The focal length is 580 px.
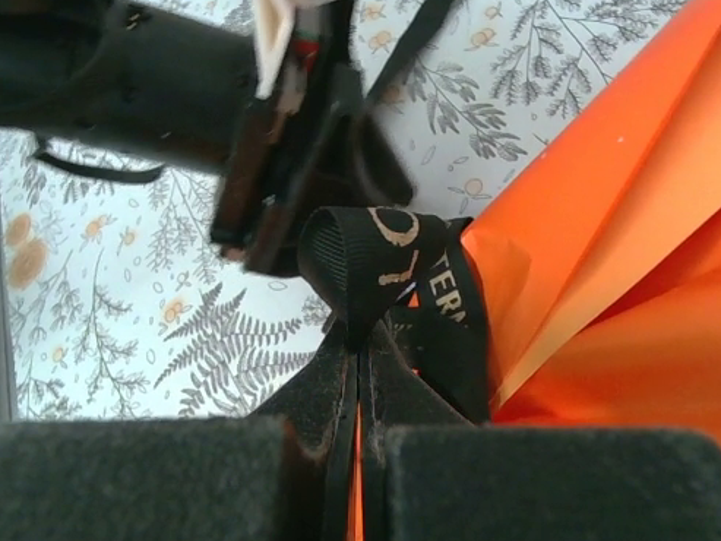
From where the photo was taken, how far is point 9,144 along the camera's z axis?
0.52 m

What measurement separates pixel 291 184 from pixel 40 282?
0.30 m

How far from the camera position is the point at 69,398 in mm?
364

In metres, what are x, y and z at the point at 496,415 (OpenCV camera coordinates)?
(0.048, 0.051, 0.203)

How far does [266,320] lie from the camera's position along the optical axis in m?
0.32

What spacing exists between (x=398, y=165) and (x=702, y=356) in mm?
161

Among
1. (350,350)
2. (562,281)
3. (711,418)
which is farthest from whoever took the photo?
(562,281)

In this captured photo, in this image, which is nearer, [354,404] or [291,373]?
[354,404]

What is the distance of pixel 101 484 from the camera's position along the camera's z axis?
33 mm

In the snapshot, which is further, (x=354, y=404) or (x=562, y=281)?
(x=562, y=281)

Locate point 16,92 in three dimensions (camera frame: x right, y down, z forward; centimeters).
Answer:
(-11.0, -5.7, 18.3)

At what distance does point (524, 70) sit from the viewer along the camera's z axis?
0.31 metres

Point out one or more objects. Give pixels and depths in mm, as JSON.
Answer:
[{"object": "paper", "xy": [658, 201], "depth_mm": 193}, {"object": "ribbon", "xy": [380, 252], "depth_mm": 122}]

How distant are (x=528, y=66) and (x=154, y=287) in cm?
26.2

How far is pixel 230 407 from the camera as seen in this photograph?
12.21 inches

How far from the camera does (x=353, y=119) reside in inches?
7.41

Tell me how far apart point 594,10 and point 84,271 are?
0.36 m

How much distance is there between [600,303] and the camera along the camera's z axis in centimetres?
19.0
